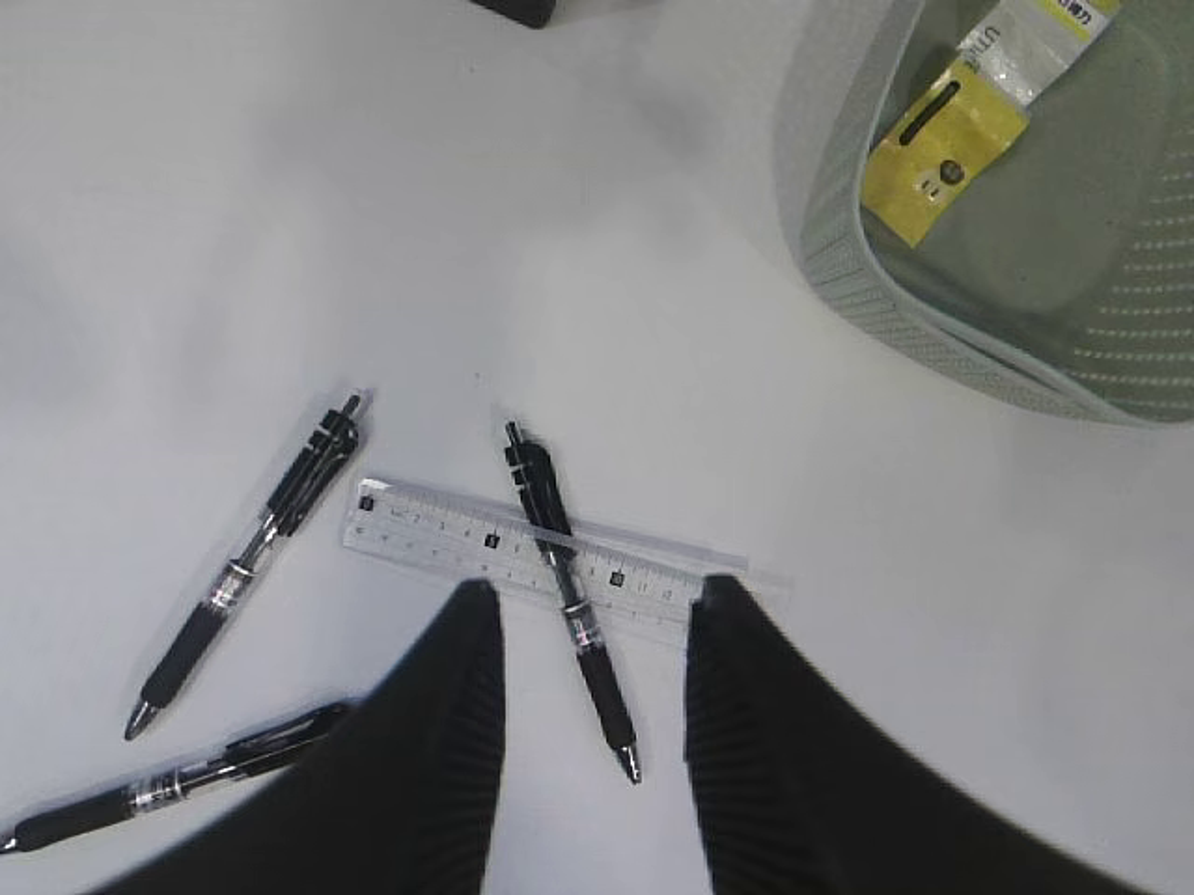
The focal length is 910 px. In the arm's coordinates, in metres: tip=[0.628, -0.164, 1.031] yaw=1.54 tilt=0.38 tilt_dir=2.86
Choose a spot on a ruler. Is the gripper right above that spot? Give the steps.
Ruler: at (640, 582)
Going straight down, the gripper lands at: (522, 444)
Offset right in the image ~ 0.046 m
Offset up in the image ~ -0.055 m
Image right, in the arm's axes = (cos(yaw), sin(yaw)) = (cos(1.54), sin(1.54)) = (0.031, 1.000)
Image up, in the arm's axes = (-sin(yaw), cos(yaw)) = (-1.000, 0.031)
Move = offset right * image right + offset up * image up = 0.046 * (0.031, 1.000) + (-0.055) * (-1.000, 0.031) = (0.056, 0.044) m
Goal = tip + move = (0.628, -0.164) + (0.056, 0.044) = (0.684, -0.120) m
Distance to move = sqrt(0.056**2 + 0.044**2) = 0.071 m
Lined up (within 0.02 m)? 0.071 >= 0.02, so no
